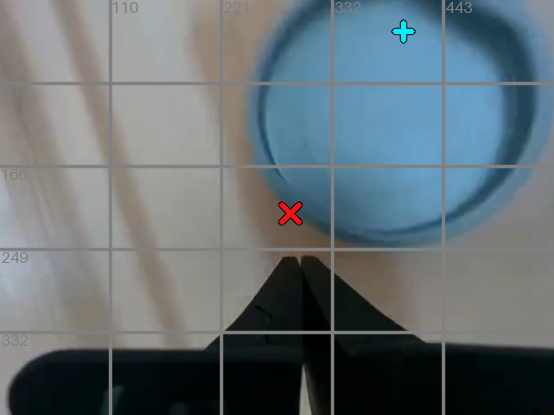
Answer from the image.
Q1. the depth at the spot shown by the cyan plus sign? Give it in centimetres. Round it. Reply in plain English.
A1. About 11 cm.

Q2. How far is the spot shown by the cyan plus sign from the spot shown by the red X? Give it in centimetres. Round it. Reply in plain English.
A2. It's about 6 cm.

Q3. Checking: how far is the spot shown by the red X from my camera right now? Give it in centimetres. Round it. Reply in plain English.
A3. 12 cm from the camera.

